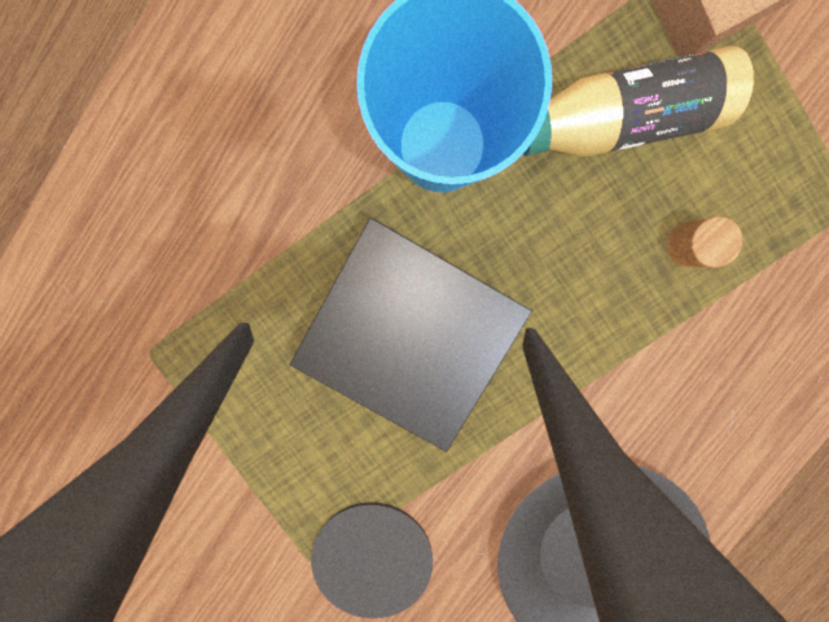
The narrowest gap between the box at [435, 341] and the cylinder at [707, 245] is 11.0 cm.
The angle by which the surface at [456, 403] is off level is 0°.
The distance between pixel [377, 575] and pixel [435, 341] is 19.5 cm.
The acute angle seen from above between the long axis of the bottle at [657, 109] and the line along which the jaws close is 13°.
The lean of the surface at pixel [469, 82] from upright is 8°.
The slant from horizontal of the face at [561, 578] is 0°.
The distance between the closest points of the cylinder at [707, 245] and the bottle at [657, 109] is 5.5 cm.
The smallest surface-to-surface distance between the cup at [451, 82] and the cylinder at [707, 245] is 13.7 cm.
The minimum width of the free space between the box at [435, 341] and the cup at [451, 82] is 3.3 cm.
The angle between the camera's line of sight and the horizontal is 84°.
